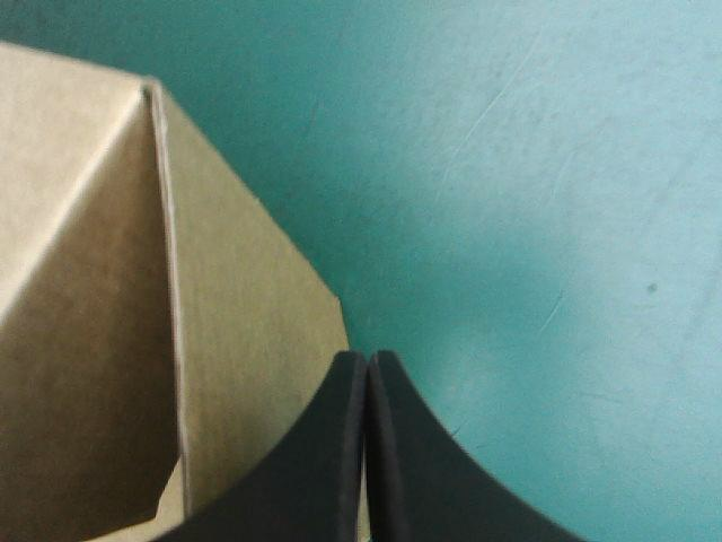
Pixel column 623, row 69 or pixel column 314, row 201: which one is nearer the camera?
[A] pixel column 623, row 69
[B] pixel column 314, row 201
A
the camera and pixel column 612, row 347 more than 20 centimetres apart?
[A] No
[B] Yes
B
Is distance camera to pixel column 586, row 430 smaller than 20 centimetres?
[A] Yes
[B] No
B
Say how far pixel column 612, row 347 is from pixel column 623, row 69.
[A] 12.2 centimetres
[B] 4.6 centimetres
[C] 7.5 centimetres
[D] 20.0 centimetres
A
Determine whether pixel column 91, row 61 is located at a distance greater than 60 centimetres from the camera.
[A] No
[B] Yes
A
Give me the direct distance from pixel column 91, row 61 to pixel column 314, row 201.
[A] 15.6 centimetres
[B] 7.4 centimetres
A
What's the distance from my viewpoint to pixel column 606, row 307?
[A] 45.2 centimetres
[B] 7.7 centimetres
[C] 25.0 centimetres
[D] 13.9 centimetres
C
